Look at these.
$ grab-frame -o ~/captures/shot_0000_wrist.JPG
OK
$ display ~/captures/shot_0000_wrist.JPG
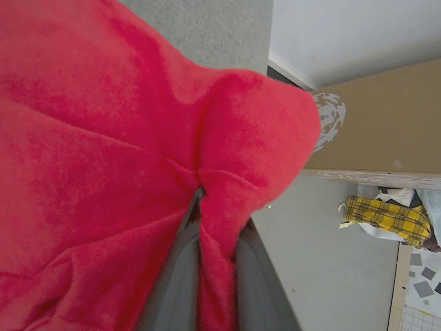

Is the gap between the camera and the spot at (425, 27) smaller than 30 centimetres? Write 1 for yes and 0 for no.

0

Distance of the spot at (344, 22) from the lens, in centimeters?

47.7

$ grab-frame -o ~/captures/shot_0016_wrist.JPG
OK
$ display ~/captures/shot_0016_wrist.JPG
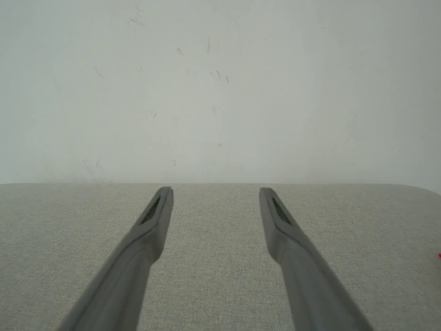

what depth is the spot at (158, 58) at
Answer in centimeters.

49.4

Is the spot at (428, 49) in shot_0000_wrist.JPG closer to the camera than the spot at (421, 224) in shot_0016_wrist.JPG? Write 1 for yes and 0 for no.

0

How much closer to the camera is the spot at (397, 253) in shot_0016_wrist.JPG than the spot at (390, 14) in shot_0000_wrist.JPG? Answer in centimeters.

15.9

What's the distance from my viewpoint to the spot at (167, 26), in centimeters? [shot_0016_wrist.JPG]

46.3

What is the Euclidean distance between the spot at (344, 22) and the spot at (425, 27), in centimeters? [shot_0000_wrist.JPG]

15.6

